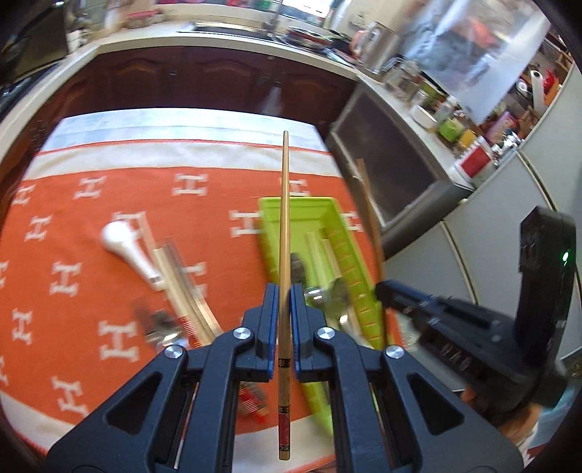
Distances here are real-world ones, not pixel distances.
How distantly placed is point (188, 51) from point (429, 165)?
0.901m

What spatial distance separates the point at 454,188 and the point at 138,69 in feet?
3.714

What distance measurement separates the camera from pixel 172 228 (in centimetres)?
26.8

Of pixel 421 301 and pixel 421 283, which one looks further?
pixel 421 283

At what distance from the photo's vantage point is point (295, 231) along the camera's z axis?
331 millimetres

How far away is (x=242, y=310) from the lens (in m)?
0.245

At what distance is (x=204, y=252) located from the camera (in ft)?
0.880

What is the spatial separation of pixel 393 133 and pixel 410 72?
382mm

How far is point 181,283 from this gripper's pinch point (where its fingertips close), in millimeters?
160

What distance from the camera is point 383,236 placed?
773 mm

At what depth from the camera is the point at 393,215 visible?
0.730 metres

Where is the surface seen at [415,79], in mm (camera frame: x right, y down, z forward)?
(595, -680, 724)

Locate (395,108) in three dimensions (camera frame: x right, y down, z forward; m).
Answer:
(0.403, -0.439, 0.661)

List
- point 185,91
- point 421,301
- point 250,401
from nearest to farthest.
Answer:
point 421,301
point 250,401
point 185,91

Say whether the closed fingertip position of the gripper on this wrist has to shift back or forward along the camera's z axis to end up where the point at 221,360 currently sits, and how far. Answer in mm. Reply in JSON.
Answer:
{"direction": "back", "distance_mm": 70}

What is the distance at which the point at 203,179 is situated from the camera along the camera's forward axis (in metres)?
0.326

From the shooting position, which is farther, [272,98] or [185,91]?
[272,98]

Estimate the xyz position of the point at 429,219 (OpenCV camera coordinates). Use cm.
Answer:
(48.3, -3.3, 64.2)

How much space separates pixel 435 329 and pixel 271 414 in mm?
203

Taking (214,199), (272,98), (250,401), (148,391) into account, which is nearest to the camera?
(148,391)

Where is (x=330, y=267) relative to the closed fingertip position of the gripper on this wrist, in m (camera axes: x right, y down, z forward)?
(0.065, 0.021, 0.187)

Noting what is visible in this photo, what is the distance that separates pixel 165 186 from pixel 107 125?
0.818ft

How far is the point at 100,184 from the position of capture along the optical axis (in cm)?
25.5

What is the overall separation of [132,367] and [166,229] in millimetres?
179

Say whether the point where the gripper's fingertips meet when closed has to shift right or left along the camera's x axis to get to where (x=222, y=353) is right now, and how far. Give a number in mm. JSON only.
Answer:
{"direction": "left", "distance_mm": 21}

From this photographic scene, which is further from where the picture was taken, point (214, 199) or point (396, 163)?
point (396, 163)

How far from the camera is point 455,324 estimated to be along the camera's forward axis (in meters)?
0.090
